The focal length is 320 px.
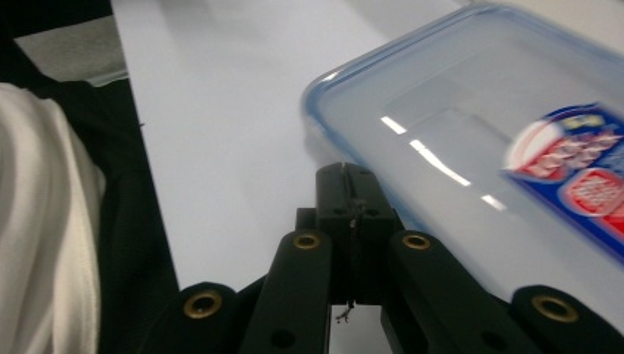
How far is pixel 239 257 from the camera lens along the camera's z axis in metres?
0.160

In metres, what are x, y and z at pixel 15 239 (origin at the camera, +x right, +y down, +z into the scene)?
(-0.157, 0.033, 0.168)

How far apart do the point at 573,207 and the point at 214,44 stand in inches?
10.37

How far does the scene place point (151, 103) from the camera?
223mm

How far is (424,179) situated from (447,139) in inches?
1.36

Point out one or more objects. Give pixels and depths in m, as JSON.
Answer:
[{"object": "box", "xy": [487, 148], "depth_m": 0.191}, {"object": "white sleeve", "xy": [44, 221], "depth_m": 0.184}]

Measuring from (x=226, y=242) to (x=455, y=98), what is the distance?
17.2 centimetres

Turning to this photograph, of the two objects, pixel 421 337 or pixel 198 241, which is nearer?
pixel 421 337

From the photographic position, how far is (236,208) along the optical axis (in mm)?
175

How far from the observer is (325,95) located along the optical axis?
22.1 centimetres

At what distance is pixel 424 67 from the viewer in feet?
0.764

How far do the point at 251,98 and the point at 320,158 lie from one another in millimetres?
71

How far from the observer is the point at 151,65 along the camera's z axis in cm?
24.6

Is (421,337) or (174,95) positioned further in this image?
(174,95)

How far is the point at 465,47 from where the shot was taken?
243 millimetres

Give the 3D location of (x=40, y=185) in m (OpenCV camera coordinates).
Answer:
(-0.163, 0.005, 0.190)

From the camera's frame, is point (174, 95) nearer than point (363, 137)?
No

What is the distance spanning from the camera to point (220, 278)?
0.507 ft
